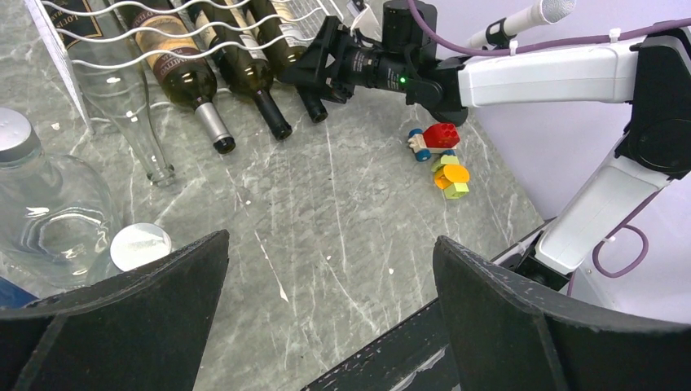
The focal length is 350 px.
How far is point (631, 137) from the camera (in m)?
0.343
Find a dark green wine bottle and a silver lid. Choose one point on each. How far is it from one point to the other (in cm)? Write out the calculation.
Dark green wine bottle: at (283, 52), depth ≈ 56.8 cm
Silver lid: at (20, 142), depth ≈ 21.1 cm
Gap across the image ≈ 22.4 cm
Depth gap = 56.8 − 21.1 = 35.7 cm
Total distance = √(gap across the image² + depth gap²) = √(22.4² + 35.7²) = 42.1 cm
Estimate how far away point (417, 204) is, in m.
0.643
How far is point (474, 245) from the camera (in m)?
0.658
